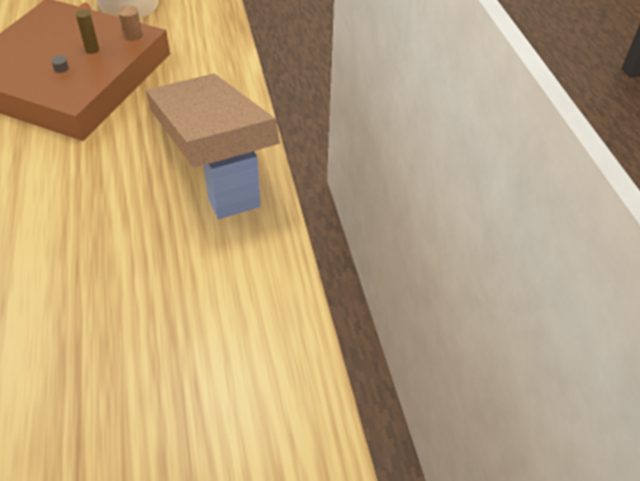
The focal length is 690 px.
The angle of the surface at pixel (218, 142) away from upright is 23°.
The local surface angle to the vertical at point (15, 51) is 90°.
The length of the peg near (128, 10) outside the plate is 3.8 cm.
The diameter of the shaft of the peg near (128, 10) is 2.6 cm.
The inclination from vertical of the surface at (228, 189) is 0°.
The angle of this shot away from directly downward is 41°.
